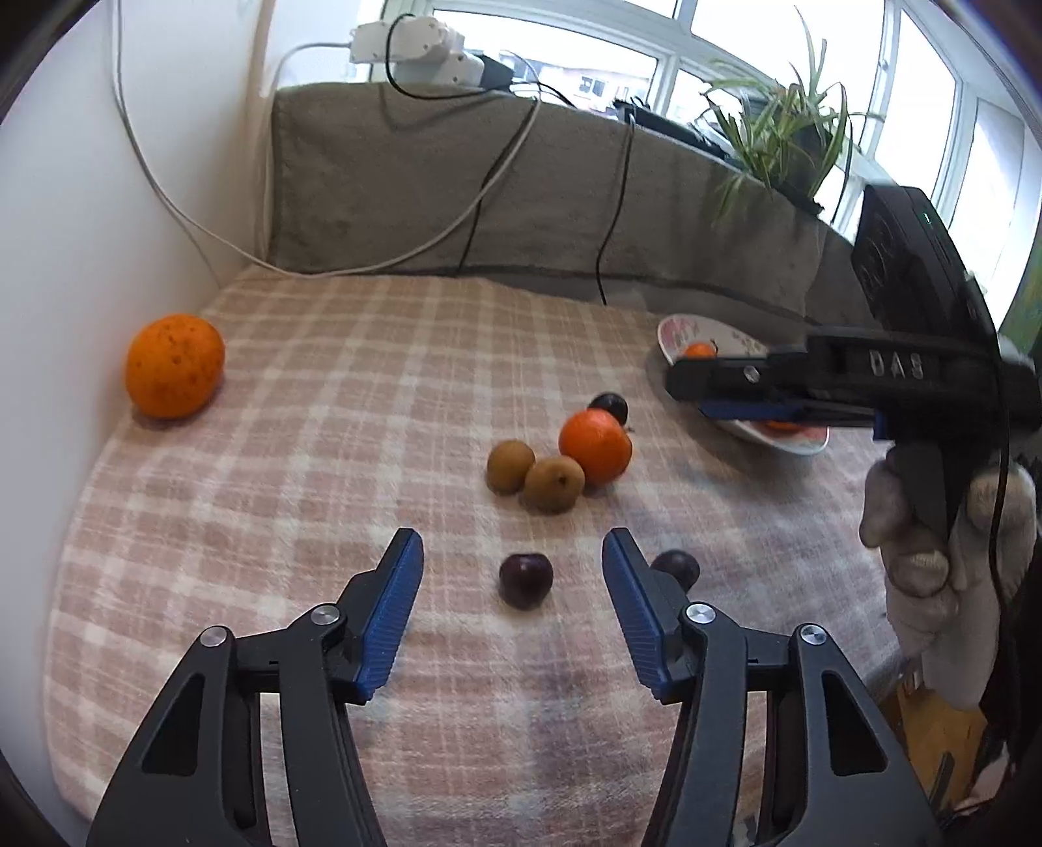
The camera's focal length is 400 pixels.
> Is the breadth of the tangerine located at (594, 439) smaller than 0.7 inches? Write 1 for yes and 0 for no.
0
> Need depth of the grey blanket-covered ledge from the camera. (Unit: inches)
11.8 inches
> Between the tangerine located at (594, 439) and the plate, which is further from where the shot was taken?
The plate
